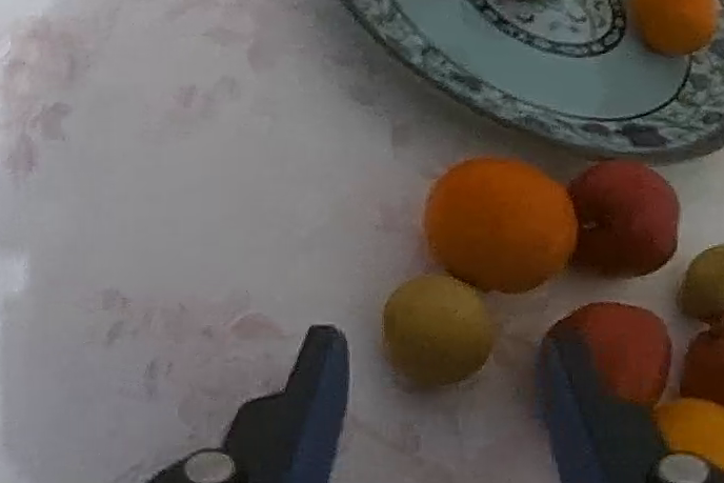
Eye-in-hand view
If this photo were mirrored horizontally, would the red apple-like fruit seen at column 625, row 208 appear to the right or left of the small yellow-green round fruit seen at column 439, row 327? left
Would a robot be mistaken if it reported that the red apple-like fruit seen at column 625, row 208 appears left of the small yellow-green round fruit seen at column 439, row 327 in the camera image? yes
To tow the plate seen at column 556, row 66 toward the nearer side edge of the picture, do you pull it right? yes
